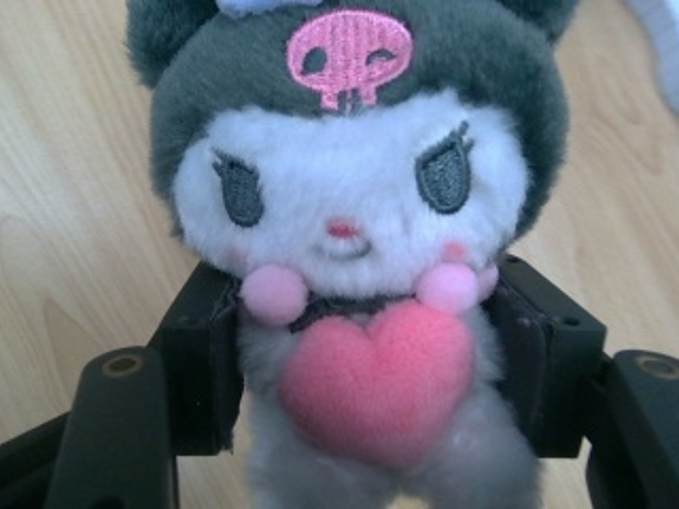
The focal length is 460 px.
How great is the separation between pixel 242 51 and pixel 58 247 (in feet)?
0.586

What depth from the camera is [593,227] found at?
222mm

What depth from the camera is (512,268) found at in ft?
0.303

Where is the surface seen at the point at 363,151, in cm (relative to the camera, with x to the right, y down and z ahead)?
(0.4, -1.6, 7.1)

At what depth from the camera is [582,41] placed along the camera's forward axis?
222 mm

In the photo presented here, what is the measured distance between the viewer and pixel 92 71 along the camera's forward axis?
207 mm

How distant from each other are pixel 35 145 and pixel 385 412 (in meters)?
0.213

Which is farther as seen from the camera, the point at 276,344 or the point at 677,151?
the point at 677,151

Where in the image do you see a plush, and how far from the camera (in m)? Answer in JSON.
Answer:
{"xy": [351, 223], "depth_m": 0.072}

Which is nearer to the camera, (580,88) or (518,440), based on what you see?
(518,440)

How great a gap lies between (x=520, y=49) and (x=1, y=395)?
0.243 m

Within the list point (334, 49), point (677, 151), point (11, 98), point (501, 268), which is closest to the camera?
point (334, 49)

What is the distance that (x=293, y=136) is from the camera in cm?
7.1

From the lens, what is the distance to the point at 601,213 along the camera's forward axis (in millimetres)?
222

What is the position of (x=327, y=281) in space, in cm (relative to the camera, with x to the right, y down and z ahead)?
(-0.2, 0.4, 7.5)

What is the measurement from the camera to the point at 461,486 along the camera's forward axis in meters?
0.070

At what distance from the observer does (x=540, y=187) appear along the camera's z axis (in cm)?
7.9

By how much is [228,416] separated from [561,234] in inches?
7.57
